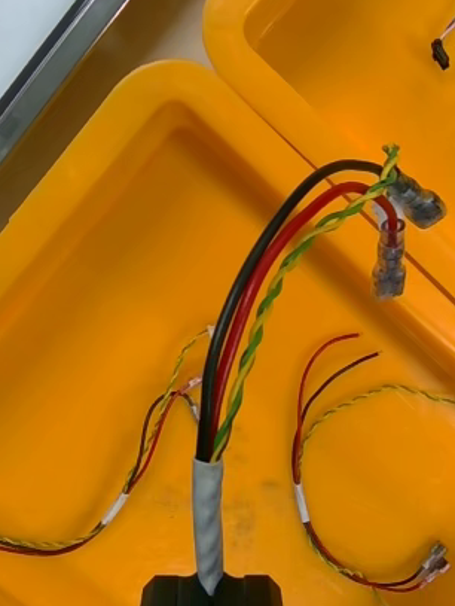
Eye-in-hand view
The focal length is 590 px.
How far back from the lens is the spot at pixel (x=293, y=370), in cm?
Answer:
30.8 cm.
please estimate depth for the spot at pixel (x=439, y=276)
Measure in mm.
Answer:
234 mm.
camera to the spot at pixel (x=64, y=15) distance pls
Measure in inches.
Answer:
10.5 in.
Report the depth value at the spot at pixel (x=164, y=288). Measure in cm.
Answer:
29.7 cm.
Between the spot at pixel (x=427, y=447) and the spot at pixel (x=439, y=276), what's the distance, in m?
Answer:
0.126 m.
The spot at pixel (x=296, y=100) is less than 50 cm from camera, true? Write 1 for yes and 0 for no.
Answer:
1
